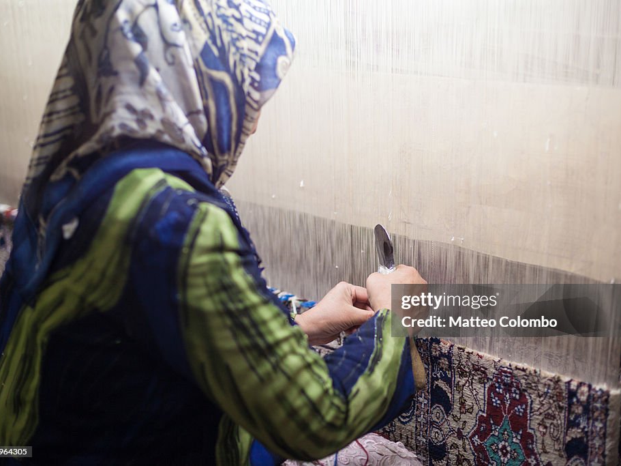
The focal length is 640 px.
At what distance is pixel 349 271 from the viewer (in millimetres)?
1302

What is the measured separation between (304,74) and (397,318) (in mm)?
549

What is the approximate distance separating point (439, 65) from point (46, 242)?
0.66 m

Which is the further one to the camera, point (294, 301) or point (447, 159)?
point (294, 301)

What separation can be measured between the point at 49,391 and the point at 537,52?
857 millimetres

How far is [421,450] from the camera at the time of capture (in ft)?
4.14

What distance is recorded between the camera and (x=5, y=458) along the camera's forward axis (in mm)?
1003

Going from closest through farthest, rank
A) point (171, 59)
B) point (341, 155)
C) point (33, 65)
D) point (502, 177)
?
1. point (171, 59)
2. point (502, 177)
3. point (341, 155)
4. point (33, 65)

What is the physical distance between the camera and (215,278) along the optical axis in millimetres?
756

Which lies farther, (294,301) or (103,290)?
(294,301)

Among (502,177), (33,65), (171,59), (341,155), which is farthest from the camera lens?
(33,65)

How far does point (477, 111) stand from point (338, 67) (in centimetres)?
31

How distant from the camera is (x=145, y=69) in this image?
79cm

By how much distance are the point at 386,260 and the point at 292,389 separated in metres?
0.42

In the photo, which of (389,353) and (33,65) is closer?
(389,353)

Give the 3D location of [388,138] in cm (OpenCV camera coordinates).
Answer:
(14, -17, 116)

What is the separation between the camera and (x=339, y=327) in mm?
1183

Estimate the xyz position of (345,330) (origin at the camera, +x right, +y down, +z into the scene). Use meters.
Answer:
(0.07, 0.18, 1.19)

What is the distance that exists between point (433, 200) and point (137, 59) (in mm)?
563

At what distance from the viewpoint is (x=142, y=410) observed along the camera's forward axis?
91 centimetres

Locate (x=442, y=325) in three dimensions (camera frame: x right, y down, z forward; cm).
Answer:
(24, 17, 117)

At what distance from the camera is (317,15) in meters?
1.22

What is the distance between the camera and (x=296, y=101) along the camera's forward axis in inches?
51.6
